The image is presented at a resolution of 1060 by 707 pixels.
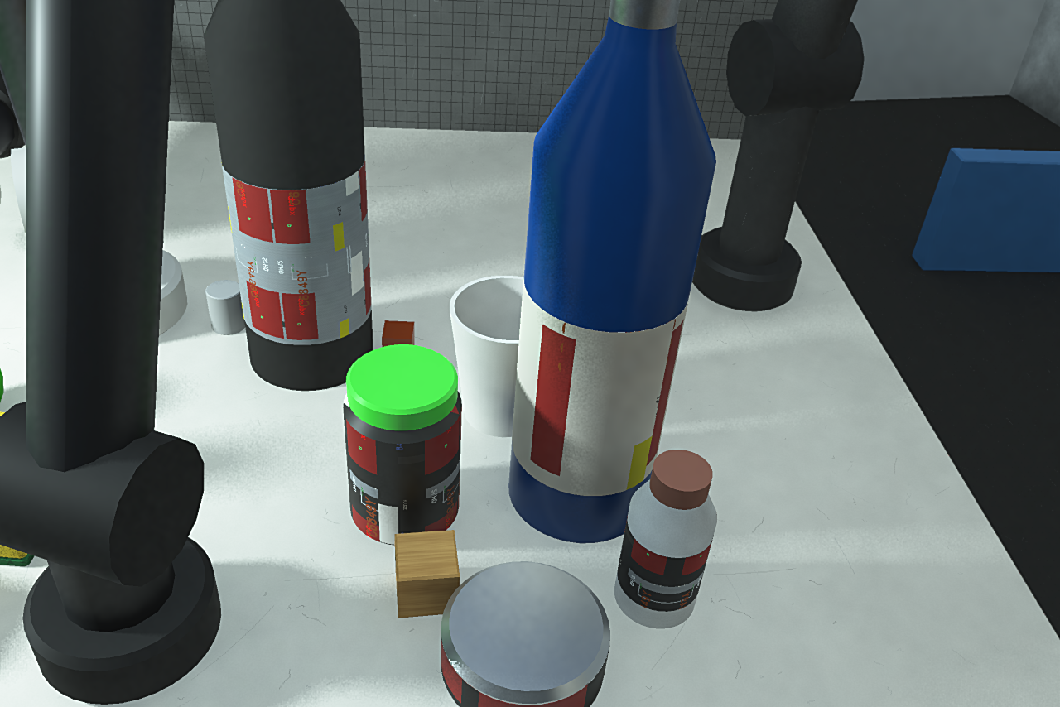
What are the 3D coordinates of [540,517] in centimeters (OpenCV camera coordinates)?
(0.6, 9.7, 56.0)

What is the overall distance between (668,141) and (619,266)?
6.2 cm

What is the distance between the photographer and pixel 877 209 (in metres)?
2.918

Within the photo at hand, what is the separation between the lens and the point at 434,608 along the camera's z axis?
20.05 inches

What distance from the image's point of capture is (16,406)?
16.65 inches

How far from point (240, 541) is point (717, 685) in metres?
0.277

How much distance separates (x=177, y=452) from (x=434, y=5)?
63.9 cm

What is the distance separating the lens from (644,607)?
1.669 feet

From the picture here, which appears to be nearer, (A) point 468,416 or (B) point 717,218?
(A) point 468,416

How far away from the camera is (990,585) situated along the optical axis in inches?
21.91

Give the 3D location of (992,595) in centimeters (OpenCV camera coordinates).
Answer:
(26.9, 14.1, 55.1)

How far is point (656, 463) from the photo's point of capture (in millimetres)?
478

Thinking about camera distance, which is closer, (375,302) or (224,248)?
(375,302)

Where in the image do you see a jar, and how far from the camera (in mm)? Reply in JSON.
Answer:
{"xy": [402, 441], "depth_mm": 496}

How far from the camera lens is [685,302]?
0.486m

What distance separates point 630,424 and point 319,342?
9.26 inches

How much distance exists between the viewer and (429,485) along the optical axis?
52.1cm

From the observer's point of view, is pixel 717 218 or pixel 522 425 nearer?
pixel 522 425
